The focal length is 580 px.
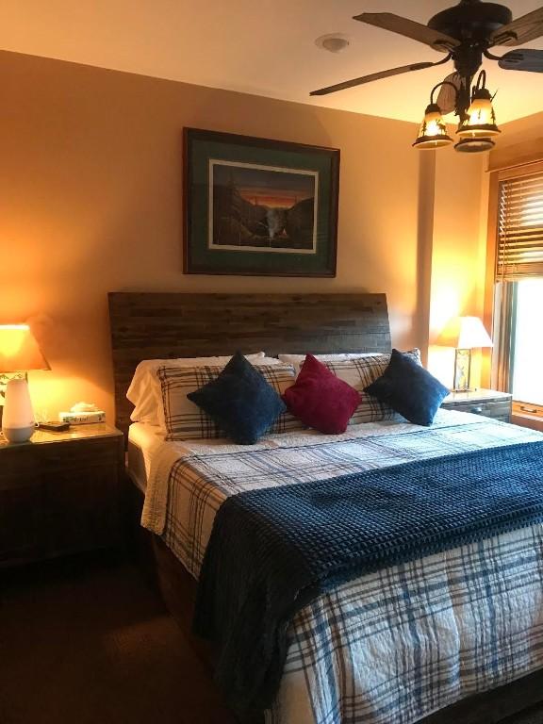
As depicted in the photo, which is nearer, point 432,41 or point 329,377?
point 432,41

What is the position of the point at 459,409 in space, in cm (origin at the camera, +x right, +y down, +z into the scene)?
(130, 33, 399)

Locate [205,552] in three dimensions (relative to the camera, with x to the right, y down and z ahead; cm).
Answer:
(-23, 67, 202)

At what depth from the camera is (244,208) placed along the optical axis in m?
3.67

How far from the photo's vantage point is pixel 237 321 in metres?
3.63

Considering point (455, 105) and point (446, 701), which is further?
point (455, 105)

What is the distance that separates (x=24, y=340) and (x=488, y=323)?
11.1ft

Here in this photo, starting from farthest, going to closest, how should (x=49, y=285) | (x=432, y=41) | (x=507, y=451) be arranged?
1. (x=49, y=285)
2. (x=507, y=451)
3. (x=432, y=41)

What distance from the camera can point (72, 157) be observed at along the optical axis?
10.5 feet

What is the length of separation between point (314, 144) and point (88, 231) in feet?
5.33

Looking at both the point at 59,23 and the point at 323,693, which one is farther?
the point at 59,23

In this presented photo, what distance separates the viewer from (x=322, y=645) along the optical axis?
1524 millimetres

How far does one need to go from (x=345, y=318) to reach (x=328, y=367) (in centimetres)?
68

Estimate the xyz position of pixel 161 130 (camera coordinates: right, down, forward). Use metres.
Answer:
(-0.64, -1.36, 3.39)

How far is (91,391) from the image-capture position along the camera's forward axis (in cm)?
336

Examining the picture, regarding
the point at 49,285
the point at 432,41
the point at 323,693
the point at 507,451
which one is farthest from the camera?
the point at 49,285

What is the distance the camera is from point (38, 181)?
10.3ft

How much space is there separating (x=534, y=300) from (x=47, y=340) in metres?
3.37

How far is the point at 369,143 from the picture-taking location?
409 centimetres

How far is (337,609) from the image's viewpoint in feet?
5.16

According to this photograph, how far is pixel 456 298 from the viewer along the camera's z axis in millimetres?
4570

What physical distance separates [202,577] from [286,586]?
0.55 metres

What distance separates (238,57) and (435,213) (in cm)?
197
